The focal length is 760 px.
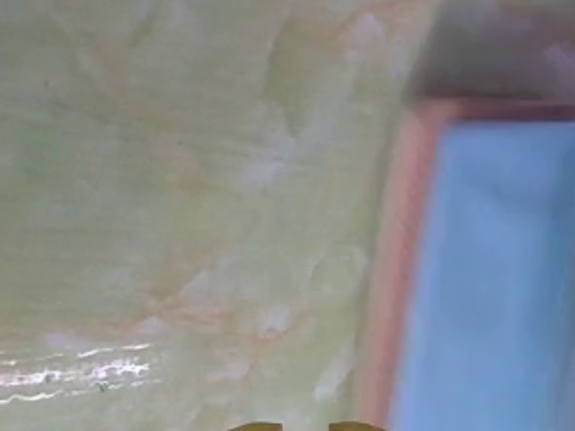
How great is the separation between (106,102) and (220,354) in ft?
0.172

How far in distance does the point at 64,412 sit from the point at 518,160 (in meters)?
0.114

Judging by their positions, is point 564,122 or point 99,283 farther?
point 564,122

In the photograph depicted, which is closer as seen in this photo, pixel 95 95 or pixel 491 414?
pixel 95 95

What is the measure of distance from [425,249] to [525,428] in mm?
65

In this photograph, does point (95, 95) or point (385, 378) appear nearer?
point (95, 95)

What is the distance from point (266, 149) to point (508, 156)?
6.9 centimetres

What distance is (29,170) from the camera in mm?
106

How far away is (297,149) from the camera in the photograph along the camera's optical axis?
5.38 inches

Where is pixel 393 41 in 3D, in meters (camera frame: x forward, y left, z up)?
(0.144, -0.020, 0.034)

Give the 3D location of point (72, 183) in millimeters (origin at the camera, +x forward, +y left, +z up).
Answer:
(111, 32, 5)

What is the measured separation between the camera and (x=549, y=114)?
0.596ft

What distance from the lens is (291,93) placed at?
13.2cm

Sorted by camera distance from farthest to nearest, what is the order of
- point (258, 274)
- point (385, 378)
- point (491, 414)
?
point (491, 414), point (385, 378), point (258, 274)

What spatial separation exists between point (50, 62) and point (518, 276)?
12.7cm

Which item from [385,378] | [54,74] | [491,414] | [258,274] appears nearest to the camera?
[54,74]

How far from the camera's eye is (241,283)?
137mm

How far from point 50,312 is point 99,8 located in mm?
46

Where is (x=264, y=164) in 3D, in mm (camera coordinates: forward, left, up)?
(133, 4, 9)

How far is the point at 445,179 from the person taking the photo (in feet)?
0.539

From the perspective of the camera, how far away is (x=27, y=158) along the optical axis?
0.347ft

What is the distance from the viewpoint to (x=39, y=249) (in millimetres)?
111

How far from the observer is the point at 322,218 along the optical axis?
5.73 inches
